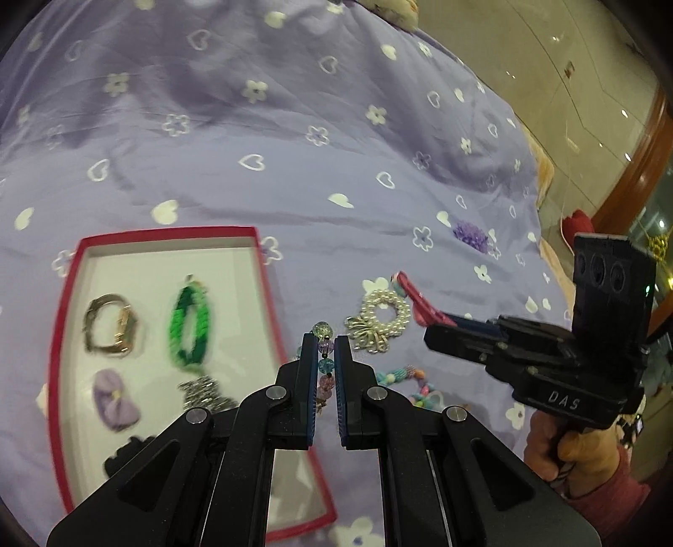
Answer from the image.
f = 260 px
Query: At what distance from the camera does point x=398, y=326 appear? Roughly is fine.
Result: 11 inches from the camera.
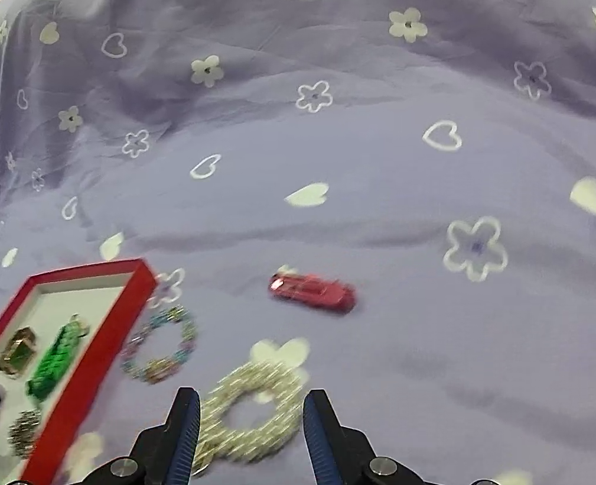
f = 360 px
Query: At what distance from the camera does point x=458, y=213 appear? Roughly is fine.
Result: 9 inches from the camera.
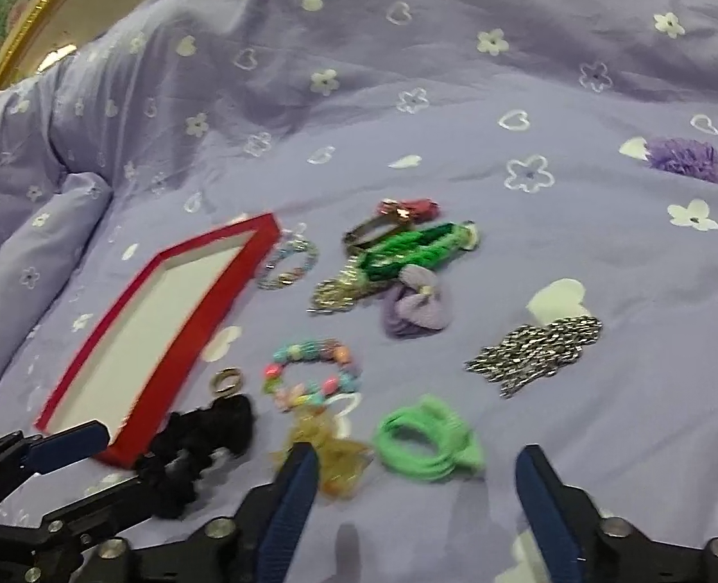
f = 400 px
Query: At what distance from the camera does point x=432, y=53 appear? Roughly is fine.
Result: 19 inches from the camera.
